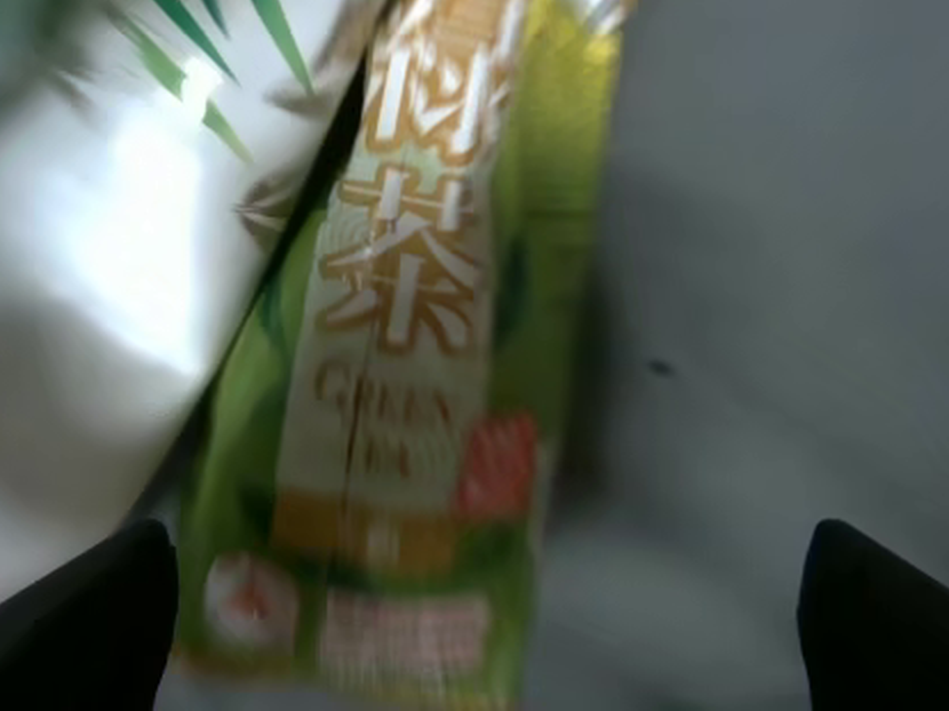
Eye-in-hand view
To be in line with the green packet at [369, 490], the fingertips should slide 12 mm left.
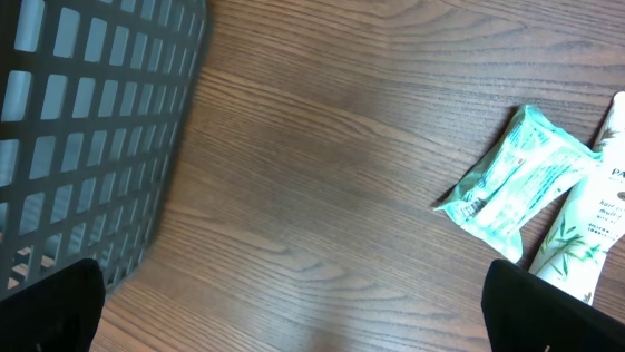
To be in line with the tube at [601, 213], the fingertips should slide 275 mm right.
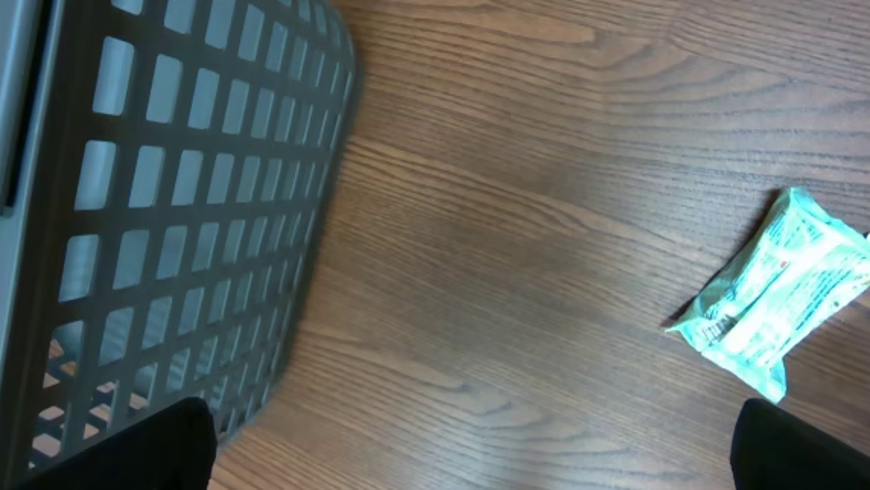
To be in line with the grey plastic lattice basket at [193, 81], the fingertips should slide 114 mm left.
